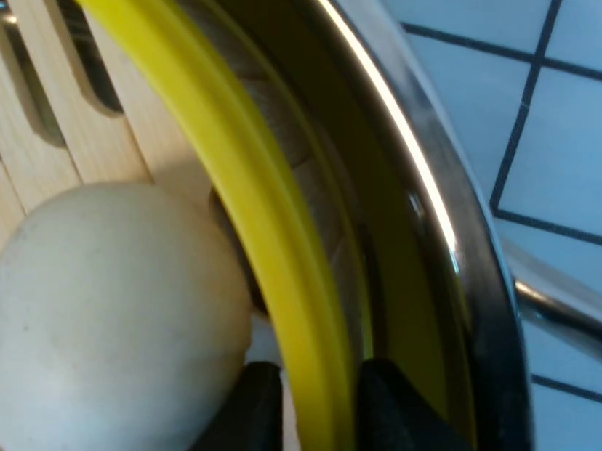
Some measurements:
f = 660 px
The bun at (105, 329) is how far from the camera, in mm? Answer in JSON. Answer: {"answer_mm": 98}
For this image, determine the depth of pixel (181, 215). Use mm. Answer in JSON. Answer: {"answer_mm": 110}
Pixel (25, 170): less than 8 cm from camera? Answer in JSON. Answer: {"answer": false}
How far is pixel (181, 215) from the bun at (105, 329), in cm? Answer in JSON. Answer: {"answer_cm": 2.3}
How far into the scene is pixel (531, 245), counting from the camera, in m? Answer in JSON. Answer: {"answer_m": 0.170}
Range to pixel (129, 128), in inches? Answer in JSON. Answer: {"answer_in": 4.6}
